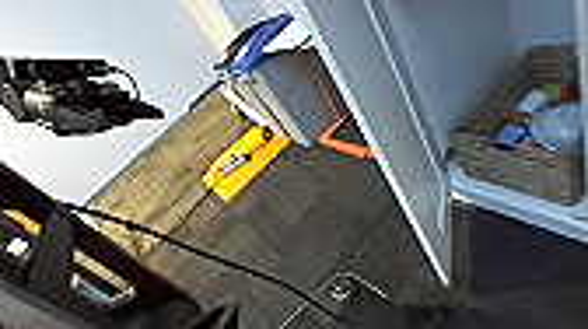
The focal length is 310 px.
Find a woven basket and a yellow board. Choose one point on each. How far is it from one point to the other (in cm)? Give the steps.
Woven basket: pixel (537, 173), depth ≈ 82.0 cm
Yellow board: pixel (253, 145), depth ≈ 220.2 cm
Gap across the image ≈ 92.7 cm
Depth gap = 220.2 − 82.0 = 138.2 cm
Straight-line distance = √(gap across the image² + depth gap²) = √(92.7² + 138.2²) = 166.4 cm
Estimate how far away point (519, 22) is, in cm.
101.7
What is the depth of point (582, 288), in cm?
77.3
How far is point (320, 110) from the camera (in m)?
1.67
